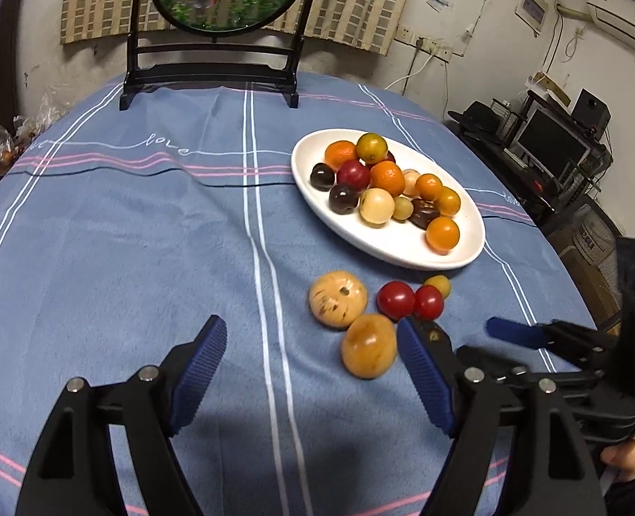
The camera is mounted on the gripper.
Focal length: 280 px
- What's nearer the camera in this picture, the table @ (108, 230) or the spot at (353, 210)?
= table @ (108, 230)
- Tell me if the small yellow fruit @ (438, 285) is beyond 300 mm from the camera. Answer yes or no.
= no
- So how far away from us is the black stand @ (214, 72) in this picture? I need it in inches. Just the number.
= 17.3
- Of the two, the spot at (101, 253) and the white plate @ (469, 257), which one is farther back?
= white plate @ (469, 257)
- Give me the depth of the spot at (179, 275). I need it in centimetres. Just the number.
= 20.0
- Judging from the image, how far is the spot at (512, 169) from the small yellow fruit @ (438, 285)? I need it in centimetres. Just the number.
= 104.5
